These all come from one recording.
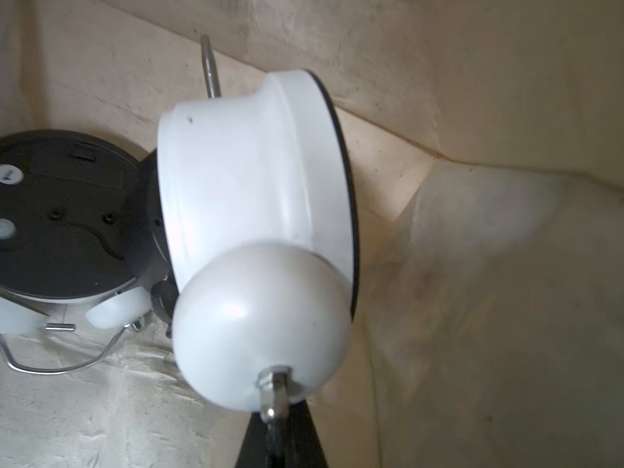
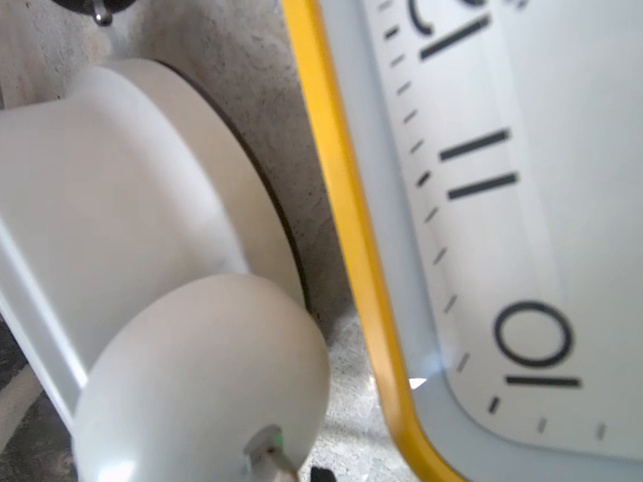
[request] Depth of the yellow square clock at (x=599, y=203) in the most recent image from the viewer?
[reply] 0.054 m
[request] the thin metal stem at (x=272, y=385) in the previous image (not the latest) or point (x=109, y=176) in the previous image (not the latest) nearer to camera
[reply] the thin metal stem at (x=272, y=385) in the previous image (not the latest)
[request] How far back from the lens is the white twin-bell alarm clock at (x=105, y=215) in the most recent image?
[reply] 0.082 m
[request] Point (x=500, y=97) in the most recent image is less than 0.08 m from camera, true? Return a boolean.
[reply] true
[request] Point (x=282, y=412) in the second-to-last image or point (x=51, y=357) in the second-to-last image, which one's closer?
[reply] point (x=282, y=412) in the second-to-last image
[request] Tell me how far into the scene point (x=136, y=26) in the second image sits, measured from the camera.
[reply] 0.144 m
